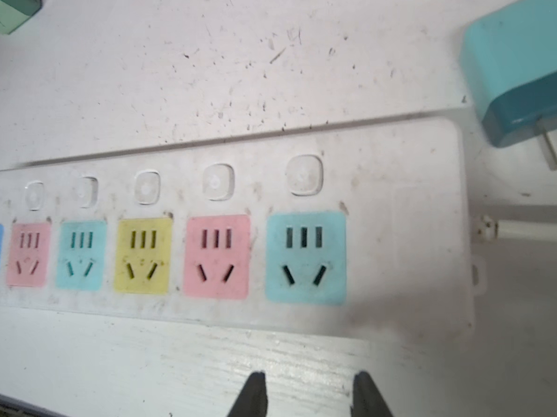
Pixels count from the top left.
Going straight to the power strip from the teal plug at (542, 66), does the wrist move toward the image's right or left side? left
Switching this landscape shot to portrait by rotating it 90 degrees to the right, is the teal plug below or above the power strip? below
